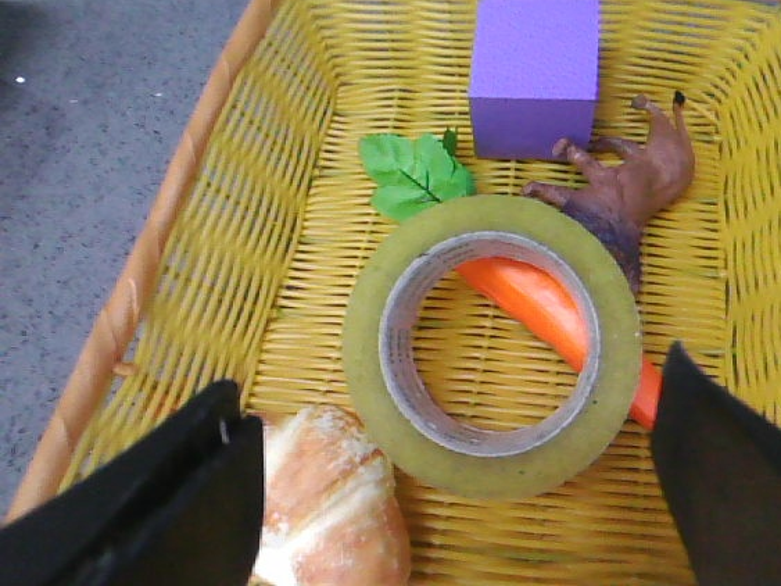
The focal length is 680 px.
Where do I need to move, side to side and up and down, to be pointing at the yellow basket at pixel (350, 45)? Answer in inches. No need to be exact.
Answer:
2 inches left, then 1 inch up
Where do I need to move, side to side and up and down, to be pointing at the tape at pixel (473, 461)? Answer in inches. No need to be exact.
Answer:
0 inches right, then 3 inches down
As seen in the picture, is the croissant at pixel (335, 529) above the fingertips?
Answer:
no
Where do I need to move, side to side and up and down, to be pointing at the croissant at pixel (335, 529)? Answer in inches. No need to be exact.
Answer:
2 inches left, then 4 inches down
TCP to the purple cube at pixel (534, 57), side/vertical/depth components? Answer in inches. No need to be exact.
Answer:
2 inches right, then 1 inch up, then 9 inches forward
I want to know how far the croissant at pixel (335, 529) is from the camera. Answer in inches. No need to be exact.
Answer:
9 inches
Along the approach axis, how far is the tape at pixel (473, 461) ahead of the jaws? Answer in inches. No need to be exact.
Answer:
4 inches
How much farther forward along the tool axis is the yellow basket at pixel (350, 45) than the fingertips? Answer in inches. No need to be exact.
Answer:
12 inches
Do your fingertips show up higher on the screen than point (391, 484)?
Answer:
yes
